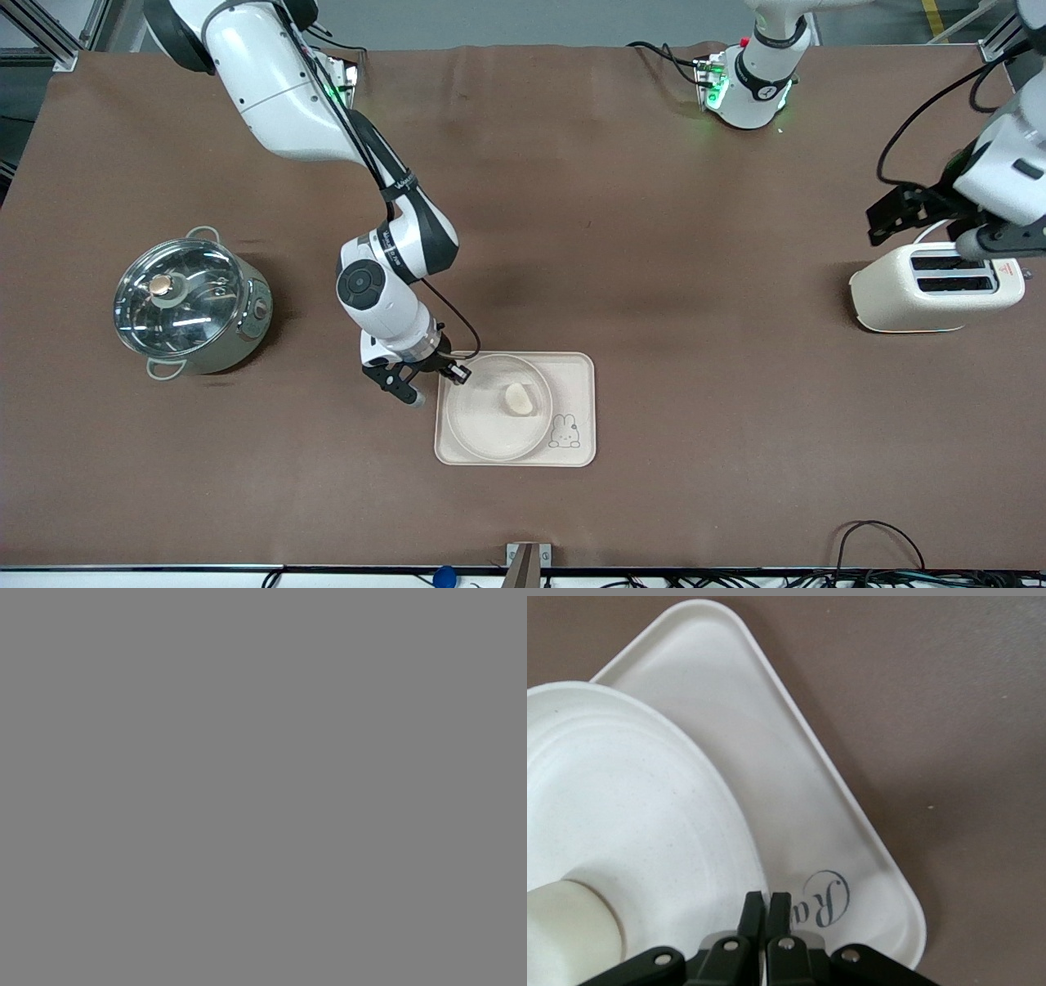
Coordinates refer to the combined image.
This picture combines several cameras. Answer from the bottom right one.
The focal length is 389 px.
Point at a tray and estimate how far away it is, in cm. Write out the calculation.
Pixel: (771, 770)
Endpoints: (649, 627), (919, 961)
Size in the image = √((919 − 649)² + (961 − 627)²) = 429 px
Real size ≈ 21.8 cm
Depth = focal length × real size ÷ size in the image = 389 × 21.8 ÷ 429 = 19.8 cm
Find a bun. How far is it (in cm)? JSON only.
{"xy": [556, 937], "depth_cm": 17.8}
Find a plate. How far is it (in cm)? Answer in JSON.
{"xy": [591, 790], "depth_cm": 18.9}
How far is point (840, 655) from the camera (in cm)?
19.0
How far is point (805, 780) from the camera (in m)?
0.20
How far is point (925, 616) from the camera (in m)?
0.18
